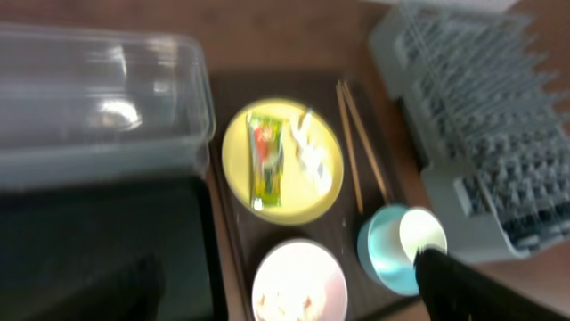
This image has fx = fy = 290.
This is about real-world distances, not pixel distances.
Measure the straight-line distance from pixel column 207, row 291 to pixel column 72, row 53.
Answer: 11.9 in
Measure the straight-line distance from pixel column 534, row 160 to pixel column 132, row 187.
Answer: 31.7 in
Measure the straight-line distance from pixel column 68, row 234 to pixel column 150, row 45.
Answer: 8.9 in
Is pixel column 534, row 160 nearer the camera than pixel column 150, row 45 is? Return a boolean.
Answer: false
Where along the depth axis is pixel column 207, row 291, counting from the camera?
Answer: 13.4 in
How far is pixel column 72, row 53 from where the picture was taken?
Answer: 12.1 in
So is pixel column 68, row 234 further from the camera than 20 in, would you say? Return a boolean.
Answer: false
